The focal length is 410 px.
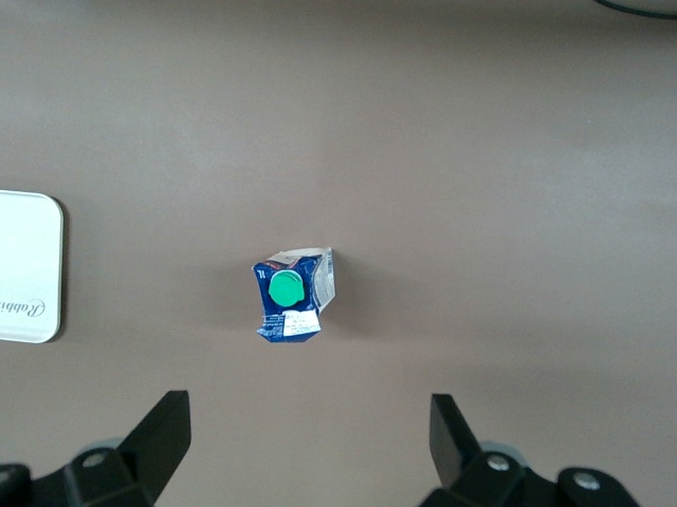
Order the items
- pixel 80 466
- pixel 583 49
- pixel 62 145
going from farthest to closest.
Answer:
pixel 62 145 → pixel 583 49 → pixel 80 466

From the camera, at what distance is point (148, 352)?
0.601m

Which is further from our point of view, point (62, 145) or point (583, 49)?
point (62, 145)

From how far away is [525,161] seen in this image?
546 mm

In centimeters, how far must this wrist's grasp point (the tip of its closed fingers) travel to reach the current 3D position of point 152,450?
6.3

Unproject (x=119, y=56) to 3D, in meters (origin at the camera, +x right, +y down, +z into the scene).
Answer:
(-0.309, -0.277, 0.564)

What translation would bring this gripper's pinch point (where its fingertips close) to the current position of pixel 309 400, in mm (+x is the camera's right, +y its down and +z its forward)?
(-35, 152, 430)

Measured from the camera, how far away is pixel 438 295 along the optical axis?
56.9 centimetres

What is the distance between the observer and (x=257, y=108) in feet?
1.836

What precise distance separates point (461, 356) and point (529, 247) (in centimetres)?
17.7

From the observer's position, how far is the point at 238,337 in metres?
0.591

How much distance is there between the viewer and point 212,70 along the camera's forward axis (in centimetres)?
55.8

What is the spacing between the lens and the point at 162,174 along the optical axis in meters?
0.576

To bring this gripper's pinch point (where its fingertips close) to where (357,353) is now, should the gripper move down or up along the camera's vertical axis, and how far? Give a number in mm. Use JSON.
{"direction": "down", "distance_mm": 80}

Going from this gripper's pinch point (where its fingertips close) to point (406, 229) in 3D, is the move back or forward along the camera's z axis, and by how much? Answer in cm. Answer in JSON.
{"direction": "forward", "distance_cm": 40.0}

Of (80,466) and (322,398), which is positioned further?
(322,398)

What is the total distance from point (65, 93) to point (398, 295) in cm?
54.9

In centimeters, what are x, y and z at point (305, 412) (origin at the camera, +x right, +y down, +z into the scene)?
(-5.3, 23.0, 59.6)

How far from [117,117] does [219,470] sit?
1.762 ft

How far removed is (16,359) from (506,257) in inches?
28.98

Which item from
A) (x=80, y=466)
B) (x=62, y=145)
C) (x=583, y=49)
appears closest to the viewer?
(x=80, y=466)

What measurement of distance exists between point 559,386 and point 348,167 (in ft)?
1.394

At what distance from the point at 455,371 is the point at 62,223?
0.602 meters

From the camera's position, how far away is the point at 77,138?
57.8 cm

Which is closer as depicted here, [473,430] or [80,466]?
[80,466]

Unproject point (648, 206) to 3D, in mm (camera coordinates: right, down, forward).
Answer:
(412, -65, 543)

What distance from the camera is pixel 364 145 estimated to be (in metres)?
0.556
